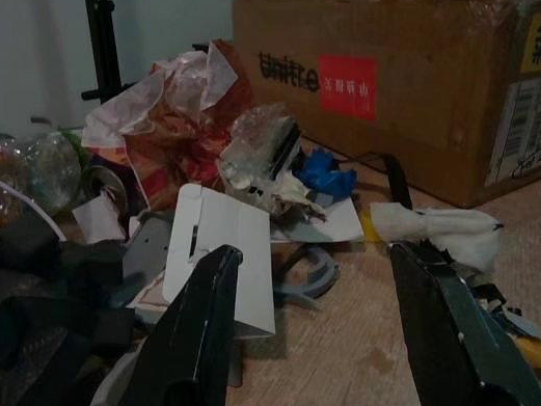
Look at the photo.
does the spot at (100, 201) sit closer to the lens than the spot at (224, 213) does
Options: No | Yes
No
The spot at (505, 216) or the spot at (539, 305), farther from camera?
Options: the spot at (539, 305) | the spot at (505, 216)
the spot at (505, 216)
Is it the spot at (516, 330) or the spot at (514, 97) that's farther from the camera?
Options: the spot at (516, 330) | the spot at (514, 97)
the spot at (514, 97)
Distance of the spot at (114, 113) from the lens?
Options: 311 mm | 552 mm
311 mm
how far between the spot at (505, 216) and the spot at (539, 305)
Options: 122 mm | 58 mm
122 mm
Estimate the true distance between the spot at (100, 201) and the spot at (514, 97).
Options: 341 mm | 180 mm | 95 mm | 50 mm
341 mm
